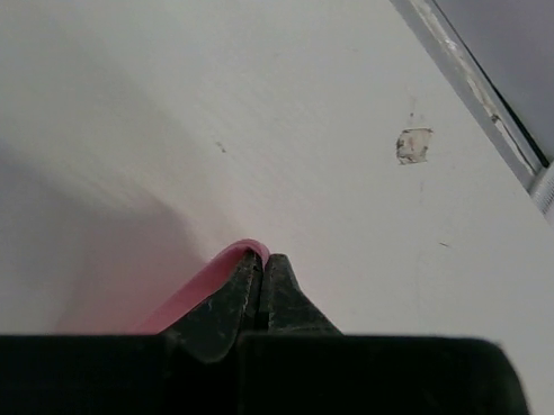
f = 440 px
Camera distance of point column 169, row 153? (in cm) 18.7 centimetres
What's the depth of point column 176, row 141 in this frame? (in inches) 7.4 inches
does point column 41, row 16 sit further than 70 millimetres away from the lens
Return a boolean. true
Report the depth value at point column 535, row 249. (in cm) 34.1 centimetres
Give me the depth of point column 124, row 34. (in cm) 17.4 centimetres
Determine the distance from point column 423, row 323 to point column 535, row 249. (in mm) 132 millimetres
